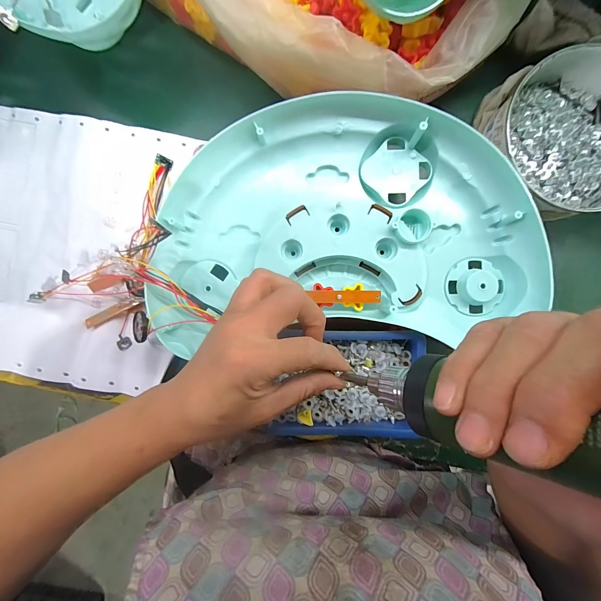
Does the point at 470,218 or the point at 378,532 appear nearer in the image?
the point at 378,532

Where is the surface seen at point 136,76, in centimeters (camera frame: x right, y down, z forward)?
(-18.2, -24.7, 31.7)

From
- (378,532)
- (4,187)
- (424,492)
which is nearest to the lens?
(378,532)

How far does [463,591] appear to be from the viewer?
0.147 m

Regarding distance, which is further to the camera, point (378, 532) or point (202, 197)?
point (202, 197)

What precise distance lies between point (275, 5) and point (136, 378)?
361mm

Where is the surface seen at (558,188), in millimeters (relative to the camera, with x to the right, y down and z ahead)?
(233, -101, 259)

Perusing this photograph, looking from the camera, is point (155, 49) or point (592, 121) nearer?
point (592, 121)

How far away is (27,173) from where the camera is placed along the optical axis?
30.9 centimetres

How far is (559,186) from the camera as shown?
0.258m

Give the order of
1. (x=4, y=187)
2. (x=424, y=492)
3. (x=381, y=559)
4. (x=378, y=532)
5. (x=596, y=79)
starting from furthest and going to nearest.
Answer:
(x=4, y=187) → (x=596, y=79) → (x=424, y=492) → (x=378, y=532) → (x=381, y=559)

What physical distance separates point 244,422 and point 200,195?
0.662 feet

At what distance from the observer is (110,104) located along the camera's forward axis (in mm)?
324

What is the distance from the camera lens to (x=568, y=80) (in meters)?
0.273

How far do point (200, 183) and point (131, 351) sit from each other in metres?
0.192

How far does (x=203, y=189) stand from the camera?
26.5cm

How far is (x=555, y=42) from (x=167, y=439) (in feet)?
1.525

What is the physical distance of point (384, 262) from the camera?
0.271m

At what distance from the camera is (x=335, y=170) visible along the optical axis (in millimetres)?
277

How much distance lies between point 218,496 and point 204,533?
0.043 metres

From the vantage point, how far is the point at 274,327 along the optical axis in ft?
0.609

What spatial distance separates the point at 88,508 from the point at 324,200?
0.976 ft

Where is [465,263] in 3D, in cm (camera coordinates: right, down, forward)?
(15.5, -3.4, 26.9)
